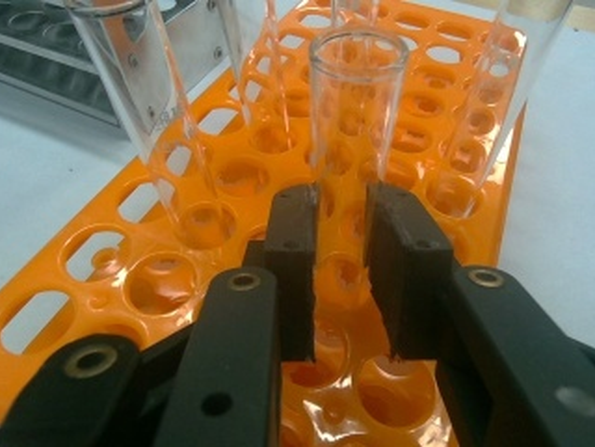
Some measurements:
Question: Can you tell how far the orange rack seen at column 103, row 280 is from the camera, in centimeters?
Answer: 11 cm

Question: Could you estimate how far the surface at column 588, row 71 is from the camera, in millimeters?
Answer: 268 mm

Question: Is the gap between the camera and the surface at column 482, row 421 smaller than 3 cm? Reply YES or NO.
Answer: NO

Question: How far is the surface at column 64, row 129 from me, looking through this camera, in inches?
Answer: 9 in

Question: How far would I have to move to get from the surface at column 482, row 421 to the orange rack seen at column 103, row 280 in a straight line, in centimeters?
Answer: 10 cm

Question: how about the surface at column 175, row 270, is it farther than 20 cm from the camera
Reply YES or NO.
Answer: NO

